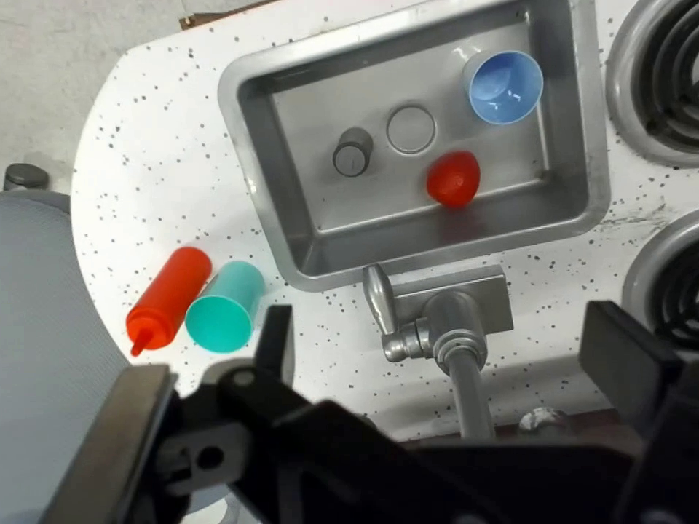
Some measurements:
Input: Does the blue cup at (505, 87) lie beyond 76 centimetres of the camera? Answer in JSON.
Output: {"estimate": false}
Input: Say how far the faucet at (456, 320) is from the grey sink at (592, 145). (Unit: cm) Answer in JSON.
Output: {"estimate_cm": 14.8}
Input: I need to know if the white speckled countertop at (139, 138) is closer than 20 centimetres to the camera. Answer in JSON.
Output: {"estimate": false}
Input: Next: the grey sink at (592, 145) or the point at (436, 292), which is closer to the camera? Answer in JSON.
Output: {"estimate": "grey sink at (592, 145)"}
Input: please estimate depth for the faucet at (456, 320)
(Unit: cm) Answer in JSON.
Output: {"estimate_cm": 37.5}
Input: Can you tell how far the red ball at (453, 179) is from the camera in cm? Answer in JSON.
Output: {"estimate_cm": 42.3}
